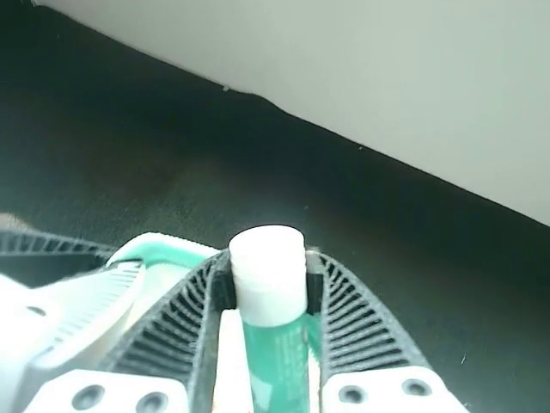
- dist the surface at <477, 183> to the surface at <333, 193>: 0.145 m.
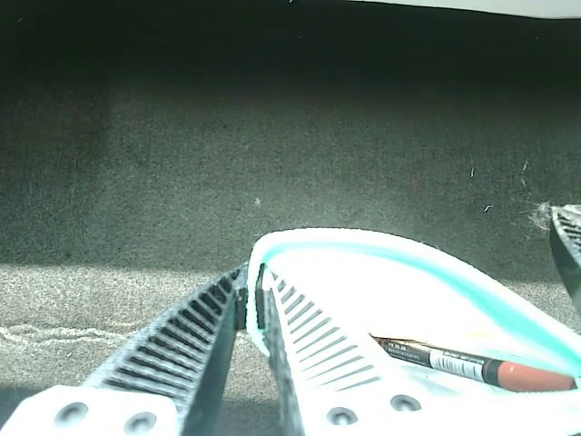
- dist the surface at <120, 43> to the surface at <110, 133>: 0.058 m.
